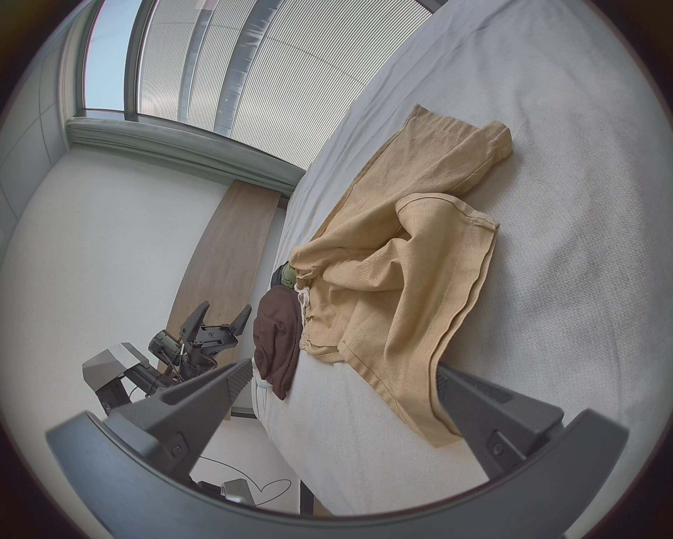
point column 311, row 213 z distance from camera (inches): 24.4
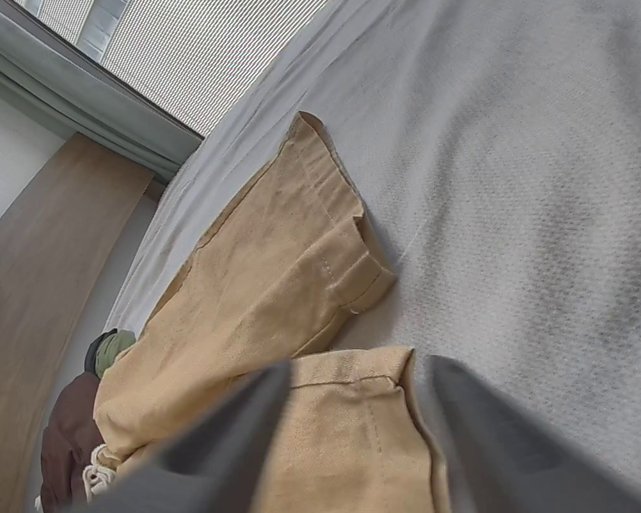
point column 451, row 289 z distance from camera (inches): 4.5
